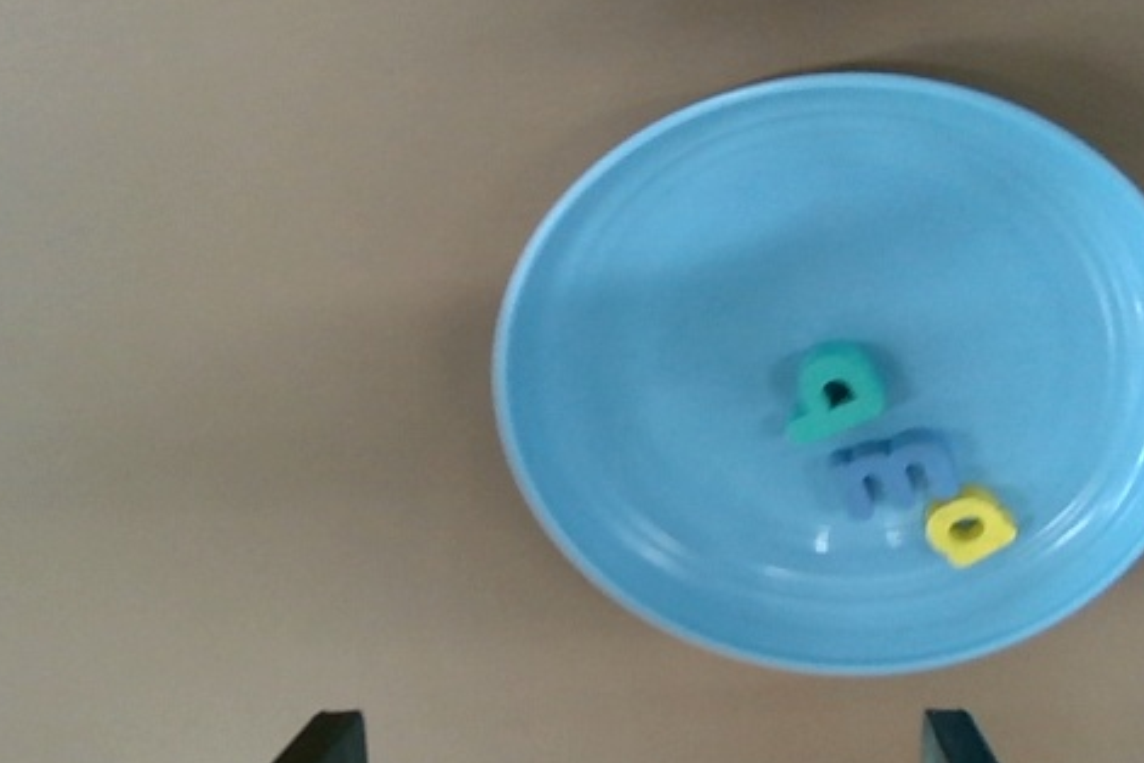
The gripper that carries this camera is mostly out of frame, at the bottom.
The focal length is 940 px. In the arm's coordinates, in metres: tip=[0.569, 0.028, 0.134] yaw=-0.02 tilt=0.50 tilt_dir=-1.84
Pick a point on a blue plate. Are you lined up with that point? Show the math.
Blue plate: pixel (919, 219)
Spot straight below the gripper: (729, 343)
Error right in the picture ≈ 0.051 m
Error up in the picture ≈ 0.040 m
Picture right, in the arm's axes = (cos(yaw), sin(yaw)) = (cos(-0.02), sin(-0.02)) = (1.000, -0.020)
Picture up, in the arm's axes = (-sin(yaw), cos(yaw)) = (0.020, 1.000)
Move = error right · picture right + error up · picture up = 0.051 · (1.000, -0.020) + 0.040 · (0.020, 1.000) = (0.052, 0.039) m
Target = tip + move = (0.569, 0.028) + (0.052, 0.039) = (0.621, 0.067) m
Distance to move = √(0.052² + 0.039²) = 0.065 m
Lined up (within 0.02 m)? 0.065 ≥ 0.02, so no
